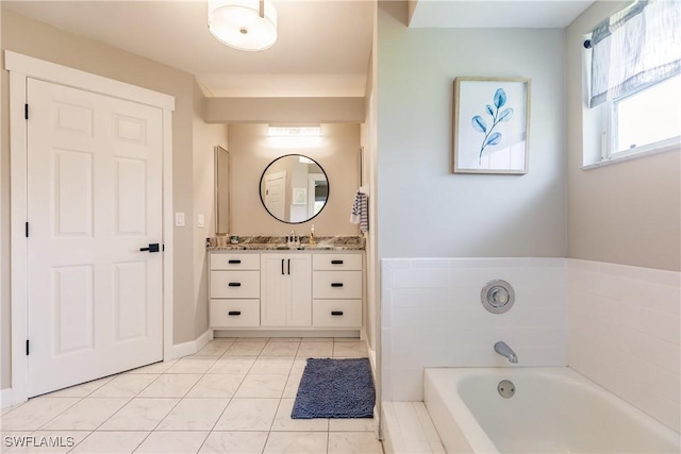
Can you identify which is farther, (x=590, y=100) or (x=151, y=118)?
(x=151, y=118)

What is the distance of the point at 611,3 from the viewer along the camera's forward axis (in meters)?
1.28

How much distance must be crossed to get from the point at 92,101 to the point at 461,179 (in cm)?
253

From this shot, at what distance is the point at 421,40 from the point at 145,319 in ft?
8.84

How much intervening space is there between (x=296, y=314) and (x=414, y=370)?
1.56 m

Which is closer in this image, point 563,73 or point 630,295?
point 630,295

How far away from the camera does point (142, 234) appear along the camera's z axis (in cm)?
229

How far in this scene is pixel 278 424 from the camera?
1.61 meters

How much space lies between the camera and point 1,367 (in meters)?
1.79

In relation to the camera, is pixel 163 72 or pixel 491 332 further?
pixel 163 72

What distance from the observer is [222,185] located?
3.25m

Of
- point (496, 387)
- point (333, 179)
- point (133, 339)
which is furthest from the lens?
point (333, 179)

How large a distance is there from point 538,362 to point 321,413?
3.94ft

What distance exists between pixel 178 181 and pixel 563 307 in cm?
280

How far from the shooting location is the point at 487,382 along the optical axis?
1427 mm

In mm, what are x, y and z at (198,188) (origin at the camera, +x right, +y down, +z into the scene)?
(-1294, -349, 2688)

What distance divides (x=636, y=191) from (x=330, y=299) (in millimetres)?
2254

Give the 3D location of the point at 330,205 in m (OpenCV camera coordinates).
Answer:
(-0.12, -0.25, 3.42)

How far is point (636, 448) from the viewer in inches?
42.3

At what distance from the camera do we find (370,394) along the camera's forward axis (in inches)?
73.7

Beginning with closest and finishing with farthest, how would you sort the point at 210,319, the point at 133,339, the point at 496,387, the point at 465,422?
1. the point at 465,422
2. the point at 496,387
3. the point at 133,339
4. the point at 210,319

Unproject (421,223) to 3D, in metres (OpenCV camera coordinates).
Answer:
(0.42, -0.02, 1.53)

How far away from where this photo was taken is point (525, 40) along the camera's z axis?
5.03ft
